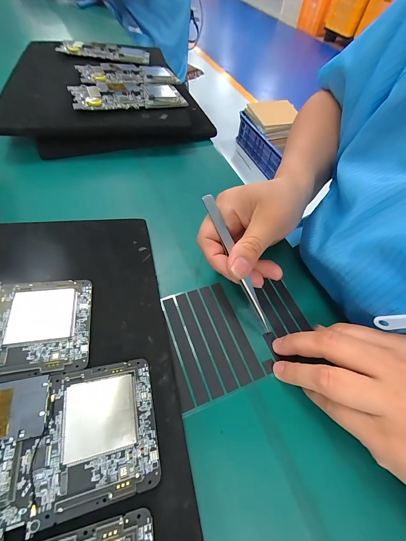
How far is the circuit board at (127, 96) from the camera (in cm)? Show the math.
Edge pixels: (71, 96), (182, 96)
Real span ≈ 16.1 cm
Apparent span = 182 - 71 = 111 px
Focal length ≈ 230 px
Depth = focal length * real span / apparent span = 230 * 16.1 / 111 = 33.4 cm
